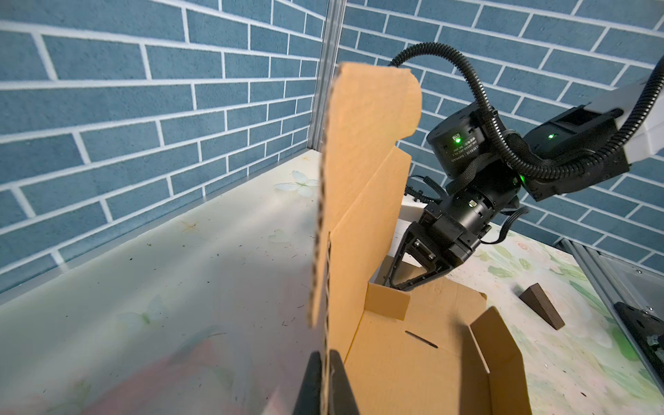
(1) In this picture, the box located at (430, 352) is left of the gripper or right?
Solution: Right.
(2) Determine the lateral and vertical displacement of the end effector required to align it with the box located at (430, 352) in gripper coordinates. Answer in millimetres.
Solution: 126 mm to the right, 165 mm down.
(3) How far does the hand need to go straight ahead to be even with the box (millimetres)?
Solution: Roughly 119 mm.
